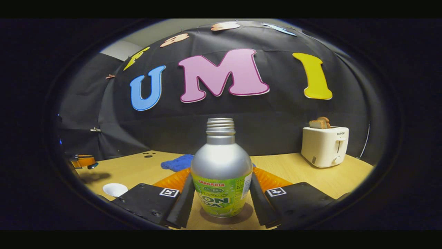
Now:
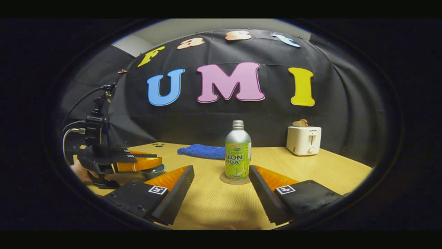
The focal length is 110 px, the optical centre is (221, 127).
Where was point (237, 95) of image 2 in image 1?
[231, 89]
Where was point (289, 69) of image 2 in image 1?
[293, 54]
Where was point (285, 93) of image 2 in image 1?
[296, 83]
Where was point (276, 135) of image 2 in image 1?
[288, 141]
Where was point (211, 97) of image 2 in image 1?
[196, 95]
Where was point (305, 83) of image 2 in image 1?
[316, 71]
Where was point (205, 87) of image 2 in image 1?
[188, 83]
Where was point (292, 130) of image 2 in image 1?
[311, 133]
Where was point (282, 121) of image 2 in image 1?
[297, 121]
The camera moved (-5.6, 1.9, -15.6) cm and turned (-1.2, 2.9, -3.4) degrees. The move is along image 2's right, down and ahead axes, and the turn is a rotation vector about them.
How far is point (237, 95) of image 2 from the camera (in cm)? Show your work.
Match in image 1: (231, 89)
Lens distortion: too large to triangulate
Estimated depth ≈ 55.1 cm
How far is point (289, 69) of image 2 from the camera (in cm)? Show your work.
Match in image 1: (293, 54)
Lens distortion: too large to triangulate
Estimated depth ≈ 45.9 cm
